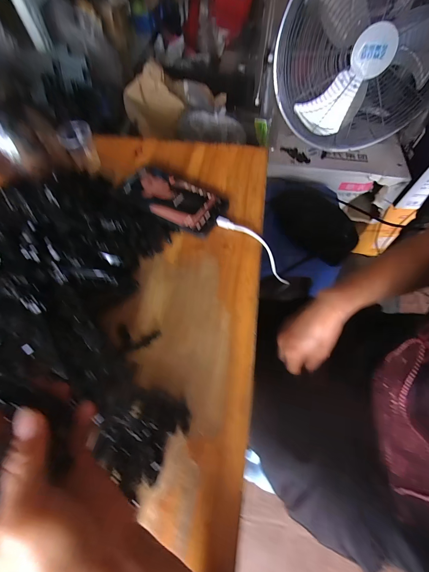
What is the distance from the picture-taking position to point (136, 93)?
0.877 m

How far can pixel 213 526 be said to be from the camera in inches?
7.94

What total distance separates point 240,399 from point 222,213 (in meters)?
0.245

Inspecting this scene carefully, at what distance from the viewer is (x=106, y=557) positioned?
136 millimetres

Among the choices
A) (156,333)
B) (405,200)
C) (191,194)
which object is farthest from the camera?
(405,200)

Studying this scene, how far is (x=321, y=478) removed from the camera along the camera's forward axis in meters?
0.289

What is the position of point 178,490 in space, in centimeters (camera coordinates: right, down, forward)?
(-3.1, 18.0, 21.4)

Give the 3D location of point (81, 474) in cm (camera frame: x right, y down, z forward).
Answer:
(-9.2, 13.1, 17.0)

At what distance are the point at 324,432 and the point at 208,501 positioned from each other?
0.609 feet

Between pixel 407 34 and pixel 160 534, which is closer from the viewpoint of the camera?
pixel 160 534

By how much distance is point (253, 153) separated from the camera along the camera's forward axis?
414mm

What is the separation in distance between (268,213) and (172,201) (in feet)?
1.158

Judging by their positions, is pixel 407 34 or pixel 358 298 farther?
pixel 407 34

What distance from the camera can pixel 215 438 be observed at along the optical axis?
0.755 ft

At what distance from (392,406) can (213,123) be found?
81.6cm

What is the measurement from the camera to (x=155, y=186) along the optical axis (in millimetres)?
373

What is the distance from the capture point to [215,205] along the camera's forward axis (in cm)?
35.7

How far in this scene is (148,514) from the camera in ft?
0.678

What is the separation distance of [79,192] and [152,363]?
29.1 centimetres

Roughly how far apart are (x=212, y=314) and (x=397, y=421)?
19.4 centimetres

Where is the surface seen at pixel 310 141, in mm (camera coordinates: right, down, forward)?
(308, -464, 784)

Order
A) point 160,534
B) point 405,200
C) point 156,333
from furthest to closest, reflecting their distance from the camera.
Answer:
point 405,200 > point 156,333 > point 160,534

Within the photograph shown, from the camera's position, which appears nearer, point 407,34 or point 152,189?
point 152,189
